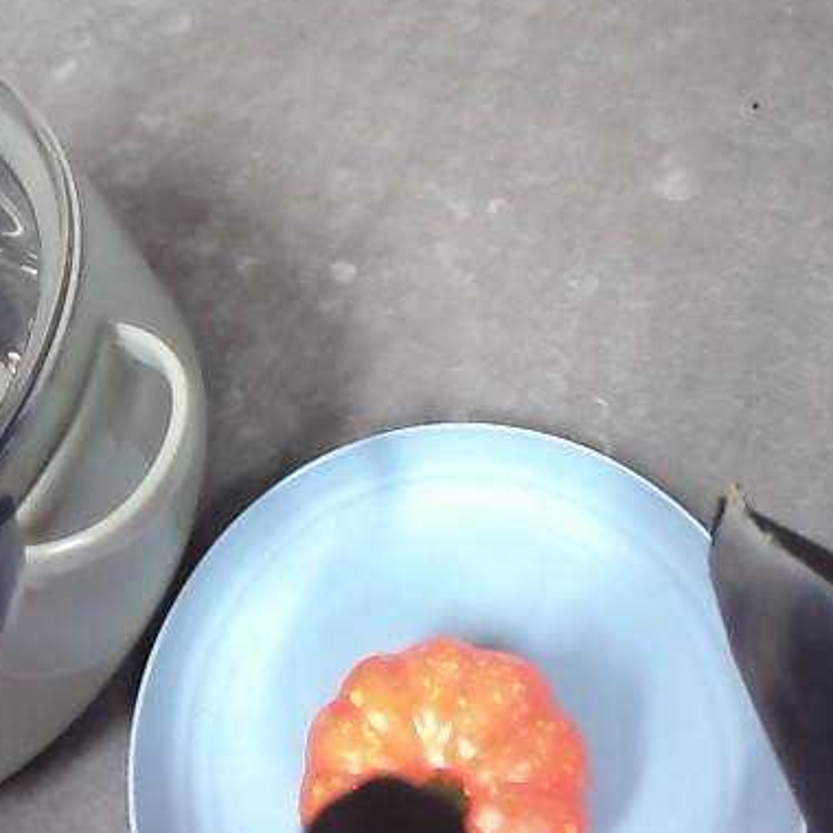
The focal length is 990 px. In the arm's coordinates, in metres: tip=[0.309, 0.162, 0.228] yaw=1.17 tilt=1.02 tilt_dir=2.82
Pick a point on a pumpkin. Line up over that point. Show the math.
Pumpkin: at (452, 739)
Where the gripper would land: (441, 788)
Offset right in the image ≈ 0.003 m
Offset up in the image ≈ 0.011 m
Image right, in the arm's axes = (cos(yaw), sin(yaw)) = (cos(1.17), sin(1.17)) = (0.390, 0.921)
Image up, in the arm's axes = (-sin(yaw), cos(yaw)) = (-0.921, 0.390)
Move = offset right · image right + offset up · image up = 0.003 · (0.390, 0.921) + 0.011 · (-0.921, 0.390) = (-0.009, 0.007) m
Goal = tip + move = (0.309, 0.162) + (-0.009, 0.007) = (0.300, 0.169) m
Length of the move = √((-0.009)² + 0.007²) = 0.011 m
Lined up before moving (within 0.02 m)? 0.011 < 0.02, so yes
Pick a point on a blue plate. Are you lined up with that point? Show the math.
Blue plate: at (421, 531)
Where the gripper would land: (441, 788)
Offset right in the image ≈ -0.007 m
Offset up in the image ≈ 0.095 m
Image right, in the arm's axes = (cos(yaw), sin(yaw)) = (cos(1.17), sin(1.17)) = (0.390, 0.921)
Image up, in the arm's axes = (-sin(yaw), cos(yaw)) = (-0.921, 0.390)
Move = offset right · image right + offset up · image up = -0.007 · (0.390, 0.921) + 0.095 · (-0.921, 0.390) = (-0.090, 0.031) m
Goal = tip + move = (0.309, 0.162) + (-0.090, 0.031) = (0.219, 0.193) m
Length of the move = √((-0.090)² + 0.031²) = 0.095 m
Lined up (within 0.02 m)? 0.095 ≥ 0.02, so no
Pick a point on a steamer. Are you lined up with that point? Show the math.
Steamer: at (101, 531)
Where the gripper would land: (441, 788)
Offset right in the image ≈ -0.077 m
Offset up in the image ≈ 0.047 m
Image right, in the arm's axes = (cos(yaw), sin(yaw)) = (cos(1.17), sin(1.17)) = (0.390, 0.921)
Image up, in the arm's axes = (-sin(yaw), cos(yaw)) = (-0.921, 0.390)
Move = offset right · image right + offset up · image up = -0.077 · (0.390, 0.921) + 0.047 · (-0.921, 0.390) = (-0.073, -0.053) m
Goal = tip + move = (0.309, 0.162) + (-0.073, -0.053) = (0.236, 0.109) m
Length of the move = √((-0.073)² + (-0.053)²) = 0.090 m
Lined up (within 0.02 m)? 0.090 ≥ 0.02, so no
